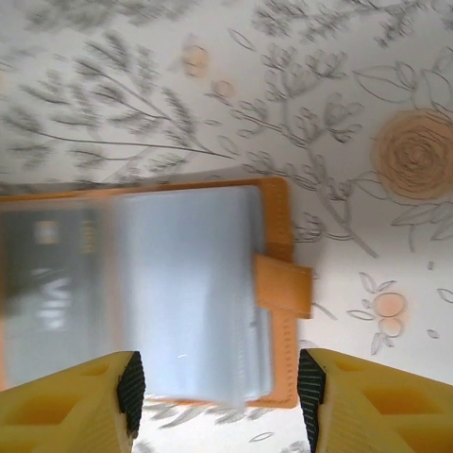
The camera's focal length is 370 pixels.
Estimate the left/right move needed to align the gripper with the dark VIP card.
Best guess: 0.080 m left.
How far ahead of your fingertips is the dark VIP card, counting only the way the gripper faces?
0.074 m ahead.
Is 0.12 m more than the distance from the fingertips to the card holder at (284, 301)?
Yep.
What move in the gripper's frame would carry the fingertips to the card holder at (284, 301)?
Move 0.028 m right, 0.022 m down and 0.057 m forward.
